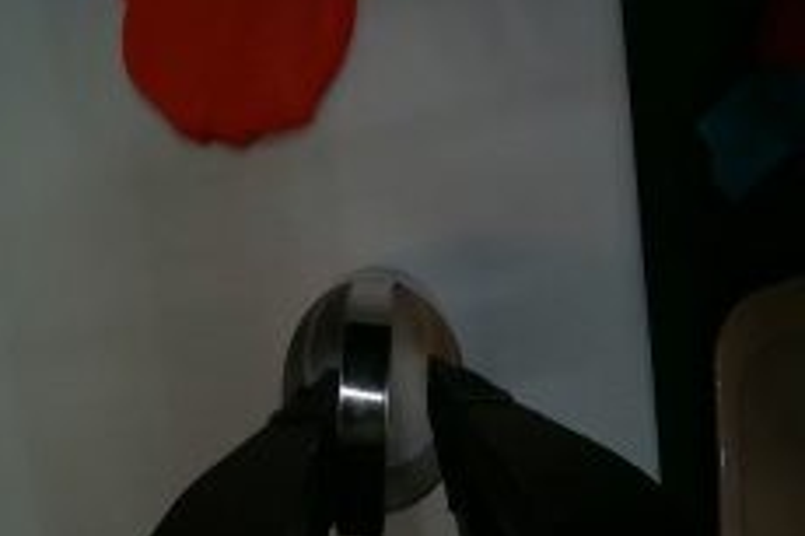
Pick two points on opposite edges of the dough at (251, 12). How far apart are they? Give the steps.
Physical size ≈ 8.0 cm
Edges: (124, 12), (355, 12)
Size in the image = 355 − 124 = 231 px
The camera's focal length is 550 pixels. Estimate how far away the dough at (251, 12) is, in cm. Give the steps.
Depth = focal length × physical size ÷ size in the image = 550 × 8.0 ÷ 231 = 19.0 cm
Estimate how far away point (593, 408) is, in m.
0.192
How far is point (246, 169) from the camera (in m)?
0.194
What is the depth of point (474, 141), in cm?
18.6
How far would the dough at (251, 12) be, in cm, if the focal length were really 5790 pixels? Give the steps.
Depth = focal length × physical size ÷ size in the image = 5790 × 8.0 ÷ 231 = 200.5 cm
